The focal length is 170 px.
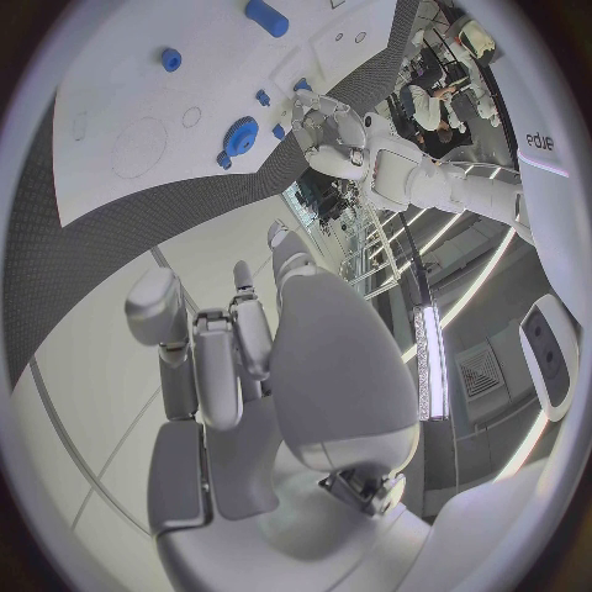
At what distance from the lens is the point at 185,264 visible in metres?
0.926

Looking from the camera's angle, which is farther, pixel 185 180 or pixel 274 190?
pixel 274 190

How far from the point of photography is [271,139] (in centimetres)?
30.0

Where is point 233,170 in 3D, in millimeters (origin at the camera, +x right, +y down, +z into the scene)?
(-122, -215, 306)

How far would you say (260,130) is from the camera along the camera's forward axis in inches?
9.64

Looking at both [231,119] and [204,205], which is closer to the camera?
[231,119]

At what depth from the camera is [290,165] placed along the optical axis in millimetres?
528

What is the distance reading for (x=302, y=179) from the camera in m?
1.908

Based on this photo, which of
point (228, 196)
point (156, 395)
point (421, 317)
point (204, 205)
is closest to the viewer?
point (204, 205)

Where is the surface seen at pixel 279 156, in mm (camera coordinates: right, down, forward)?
(-32, -311, 400)

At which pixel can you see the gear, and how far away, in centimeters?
(241, 131), 19.9 centimeters

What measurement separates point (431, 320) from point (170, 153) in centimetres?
84.5

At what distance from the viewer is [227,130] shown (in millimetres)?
190

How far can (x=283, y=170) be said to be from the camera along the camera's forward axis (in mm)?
524

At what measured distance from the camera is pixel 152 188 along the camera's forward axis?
0.166 metres

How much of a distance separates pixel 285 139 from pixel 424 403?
790 millimetres

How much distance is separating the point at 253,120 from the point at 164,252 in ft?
3.110

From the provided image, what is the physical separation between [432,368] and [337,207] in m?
1.923
